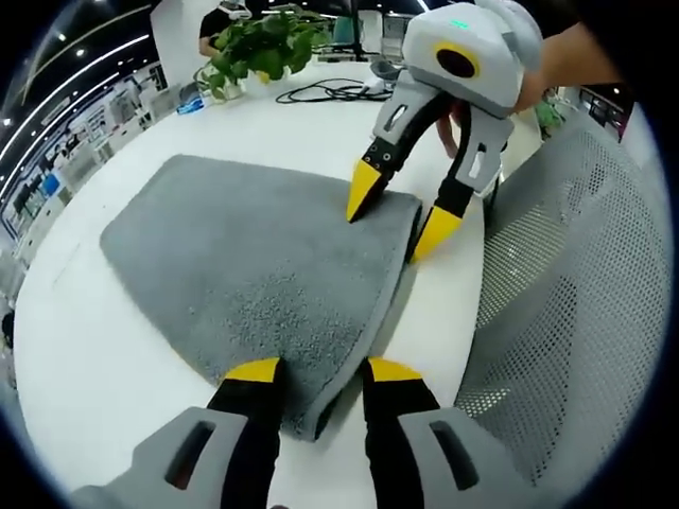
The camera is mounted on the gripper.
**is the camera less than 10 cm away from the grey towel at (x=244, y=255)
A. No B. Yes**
A.

